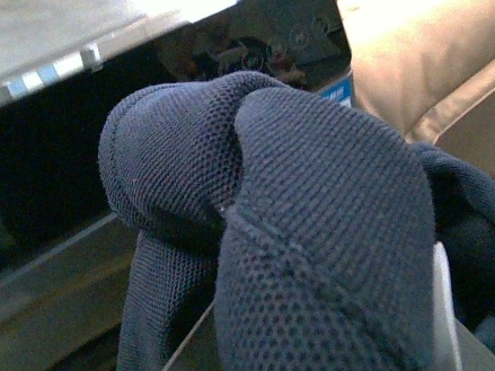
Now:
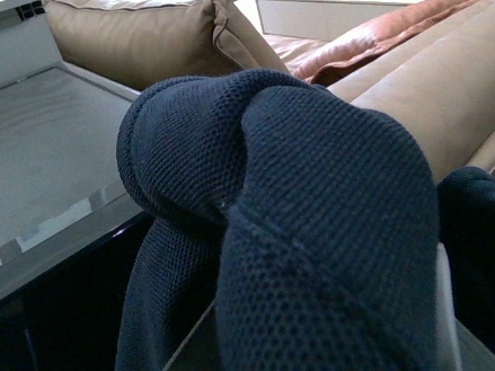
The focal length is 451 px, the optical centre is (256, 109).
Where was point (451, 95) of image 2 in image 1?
out of view
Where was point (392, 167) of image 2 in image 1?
on the gripper
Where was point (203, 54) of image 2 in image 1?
out of view
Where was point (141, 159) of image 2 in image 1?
on the gripper
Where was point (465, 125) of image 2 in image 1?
out of view
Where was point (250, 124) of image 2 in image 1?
moved
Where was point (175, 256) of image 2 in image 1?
on the gripper
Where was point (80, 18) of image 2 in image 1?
out of view
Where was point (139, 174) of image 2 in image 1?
on the gripper
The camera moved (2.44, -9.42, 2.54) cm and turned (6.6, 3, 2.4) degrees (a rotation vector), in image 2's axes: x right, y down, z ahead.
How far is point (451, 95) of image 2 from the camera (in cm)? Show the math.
Match in image 1: out of view, so can't triangulate
Depth ~ 61.8 cm
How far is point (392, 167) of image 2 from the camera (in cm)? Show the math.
Match in image 1: it moves with the camera, so can't triangulate
Depth ~ 6.4 cm
